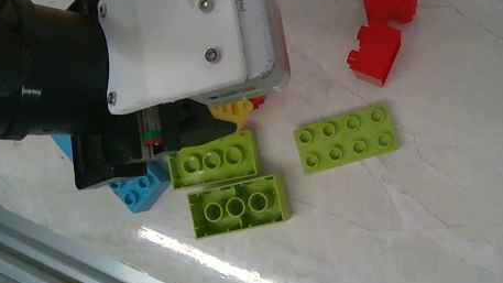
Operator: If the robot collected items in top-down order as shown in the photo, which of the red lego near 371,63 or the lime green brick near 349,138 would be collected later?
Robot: the lime green brick
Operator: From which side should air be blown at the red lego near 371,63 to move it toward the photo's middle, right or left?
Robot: right
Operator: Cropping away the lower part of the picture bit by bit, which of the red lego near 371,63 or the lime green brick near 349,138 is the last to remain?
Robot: the red lego
